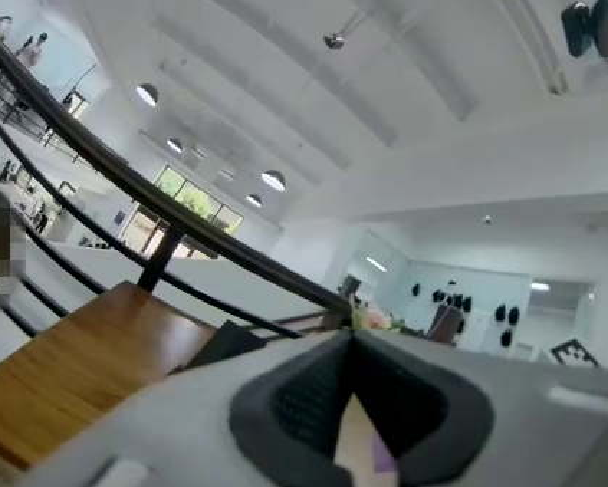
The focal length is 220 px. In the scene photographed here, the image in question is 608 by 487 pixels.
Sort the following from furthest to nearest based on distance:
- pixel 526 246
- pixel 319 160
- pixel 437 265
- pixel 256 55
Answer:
pixel 319 160 → pixel 437 265 → pixel 256 55 → pixel 526 246

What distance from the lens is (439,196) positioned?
2179 mm

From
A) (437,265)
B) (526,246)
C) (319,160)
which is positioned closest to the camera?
(526,246)

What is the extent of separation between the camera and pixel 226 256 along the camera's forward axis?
2.970ft

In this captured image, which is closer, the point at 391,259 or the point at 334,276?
the point at 334,276

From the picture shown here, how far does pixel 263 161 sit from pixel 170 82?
3.377m

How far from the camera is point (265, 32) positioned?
2.919 m

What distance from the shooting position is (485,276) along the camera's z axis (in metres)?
3.264

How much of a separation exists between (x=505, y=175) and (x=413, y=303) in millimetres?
3492

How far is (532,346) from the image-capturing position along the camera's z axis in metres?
2.238

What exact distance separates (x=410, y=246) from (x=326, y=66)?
4.326 metres

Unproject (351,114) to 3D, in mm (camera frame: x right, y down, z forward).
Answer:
(854, -2523, 3716)

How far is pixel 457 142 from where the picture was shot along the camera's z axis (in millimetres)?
2295

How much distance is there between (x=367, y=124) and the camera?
12.063ft

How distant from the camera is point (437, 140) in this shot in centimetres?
269.9

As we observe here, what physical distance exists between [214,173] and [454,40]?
6526 millimetres

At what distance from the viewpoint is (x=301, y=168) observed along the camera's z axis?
579.5 cm

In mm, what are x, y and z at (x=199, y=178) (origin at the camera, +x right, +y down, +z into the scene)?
(-3236, -1907, 6304)

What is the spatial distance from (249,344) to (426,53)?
12.038 ft

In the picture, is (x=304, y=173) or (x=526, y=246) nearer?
(x=526, y=246)

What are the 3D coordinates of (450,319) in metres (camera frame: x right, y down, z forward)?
(1.286, 0.718, 1.630)

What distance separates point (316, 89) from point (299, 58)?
2.214ft

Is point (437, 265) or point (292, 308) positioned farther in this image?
point (437, 265)
